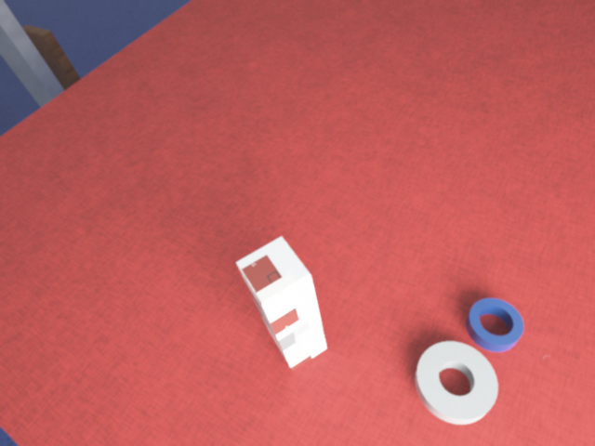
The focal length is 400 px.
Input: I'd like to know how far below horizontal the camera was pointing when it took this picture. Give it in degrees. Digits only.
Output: 52
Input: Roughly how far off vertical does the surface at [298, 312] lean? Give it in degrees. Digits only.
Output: 0
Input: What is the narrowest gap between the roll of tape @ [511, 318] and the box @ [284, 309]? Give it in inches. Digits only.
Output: 6
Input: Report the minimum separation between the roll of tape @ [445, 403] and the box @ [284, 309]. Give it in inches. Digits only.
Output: 4
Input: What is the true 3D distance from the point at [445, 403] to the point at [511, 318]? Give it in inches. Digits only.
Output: 4
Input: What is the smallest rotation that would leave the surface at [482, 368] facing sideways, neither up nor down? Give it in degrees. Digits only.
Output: 90
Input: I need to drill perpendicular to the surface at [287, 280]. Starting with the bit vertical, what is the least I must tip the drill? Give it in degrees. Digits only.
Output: 1
